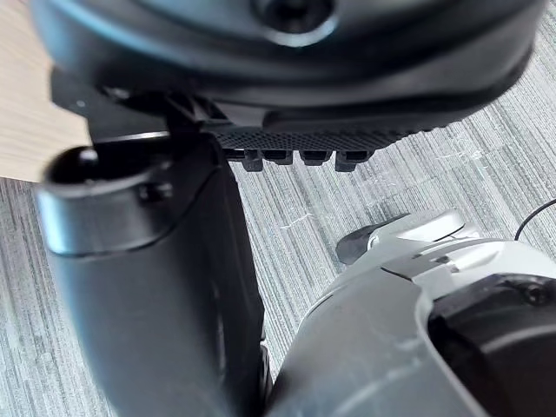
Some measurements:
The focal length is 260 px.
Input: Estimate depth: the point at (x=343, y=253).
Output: 566 mm
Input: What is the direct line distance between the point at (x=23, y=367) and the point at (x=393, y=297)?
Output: 1163 mm
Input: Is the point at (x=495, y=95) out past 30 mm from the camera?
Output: Yes
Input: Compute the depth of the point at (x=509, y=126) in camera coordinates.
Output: 511 mm
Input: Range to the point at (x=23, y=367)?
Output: 763 mm
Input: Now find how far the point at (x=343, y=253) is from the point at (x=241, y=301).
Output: 525 mm
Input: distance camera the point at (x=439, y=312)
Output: 51 mm
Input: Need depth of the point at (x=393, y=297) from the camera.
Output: 69 mm
